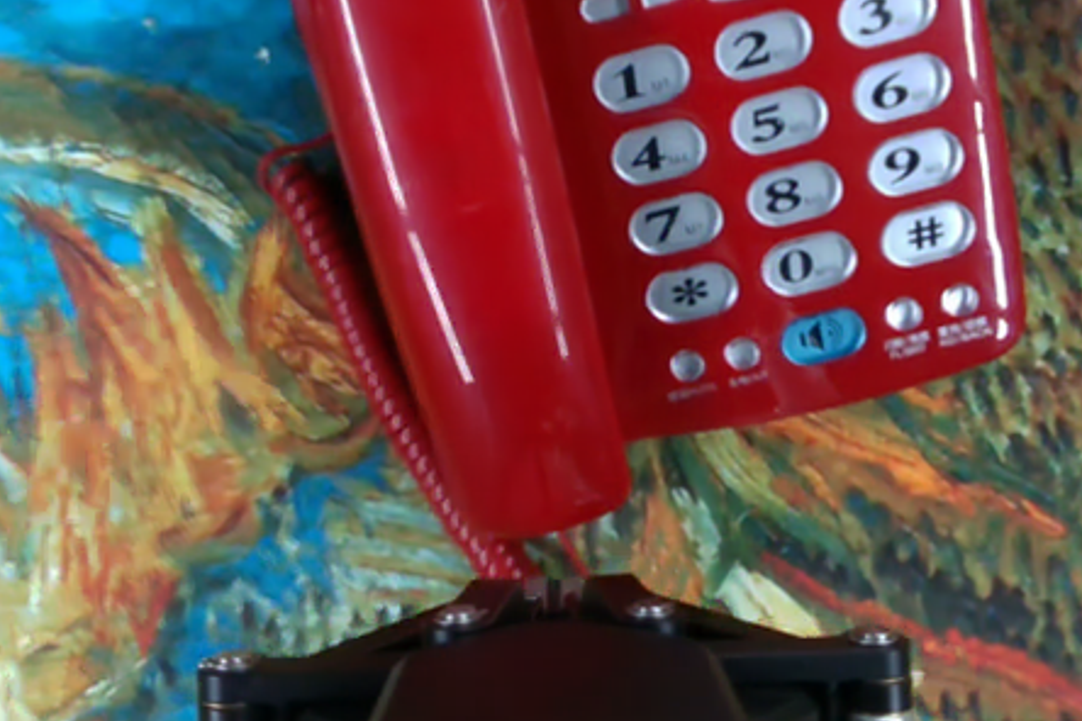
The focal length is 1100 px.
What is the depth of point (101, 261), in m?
0.32
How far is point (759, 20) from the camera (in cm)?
26.6
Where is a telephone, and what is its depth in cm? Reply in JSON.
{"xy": [798, 127], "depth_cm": 27.2}
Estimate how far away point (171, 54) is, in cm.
32.1
